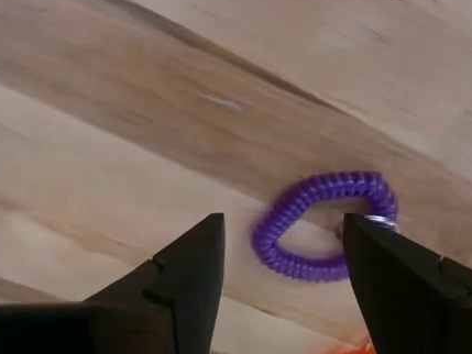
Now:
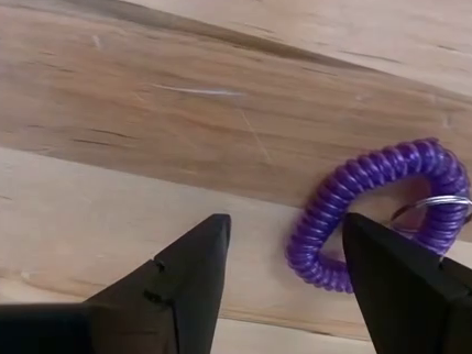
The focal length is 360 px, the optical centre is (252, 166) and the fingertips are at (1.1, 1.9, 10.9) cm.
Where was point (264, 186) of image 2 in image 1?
[244, 181]
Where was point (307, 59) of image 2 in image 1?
[297, 94]
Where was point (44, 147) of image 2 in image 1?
[86, 115]
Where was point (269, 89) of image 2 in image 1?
[265, 109]
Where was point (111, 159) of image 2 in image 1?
[135, 135]
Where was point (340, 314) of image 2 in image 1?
[282, 297]
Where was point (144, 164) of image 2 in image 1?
[158, 144]
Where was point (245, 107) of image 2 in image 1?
[245, 118]
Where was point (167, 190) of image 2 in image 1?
[171, 169]
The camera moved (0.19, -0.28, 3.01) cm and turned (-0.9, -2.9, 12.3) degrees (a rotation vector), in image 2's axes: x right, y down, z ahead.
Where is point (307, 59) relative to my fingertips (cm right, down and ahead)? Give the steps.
Match in image 1: (297, 94)
Lens distortion: small
With the camera's turn undone = (297, 94) rotated by (0.9, 2.9, -12.3) degrees = (298, 78)
Disparity in y = 78 - 59 = 19 px
Pixels from centre = 78 - 166 = -88 px
Depth = (focal length · move down - pixels from centre · move ahead) / disparity = (360 · (-0.28) - (-88) · 3.01) / 19 = (-100.8 - (-264.88)) / 19 = 164.08 / 19 = 8.6 cm
Right of the camera = (x - centre x) · depth / focal length = (307 - 252) · 8.6 / 360 = 1.3 cm
Down from the camera = (y - centre y) · depth / focal length = (59 - 166) · 8.6 / 360 = -2.6 cm
From the fingertips = (right, down, depth) - fingertips = (1.3, -2.6, 8.6) - (1.1, 1.9, 10.9) = (0.2, -4.5, -2.3) cm
Would the fingertips close on that exact spot? no
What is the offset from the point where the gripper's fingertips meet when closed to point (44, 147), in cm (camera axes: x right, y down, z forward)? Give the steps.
Match in image 1: (86, 115)
Lens distortion: small
With the camera's turn undone = (86, 115) rotated by (0.9, 2.9, -12.3) degrees = (100, 144)
Disparity in x = 100 - 44 = 56 px
Pixels from centre = 100 - 252 = -152 px
Depth = (focal length · move right - pixels from centre · move ahead) / disparity = (360 · 0.19 - (-152) · 3.01) / 56 = (68.4 - (-457.52)) / 56 = 525.92 / 56 = 9.4 cm
Right of the camera = (x - centre x) · depth / focal length = (44 - 252) · 9.4 / 360 = -5.4 cm
Down from the camera = (y - centre y) · depth / focal length = (147 - 166) · 9.4 / 360 = -0.5 cm
From the fingertips = (right, down, depth) - fingertips = (-5.4, -0.5, 9.4) - (1.1, 1.9, 10.9) = (-6.5, -2.4, -1.5) cm
Would the fingertips close on that exact spot? no
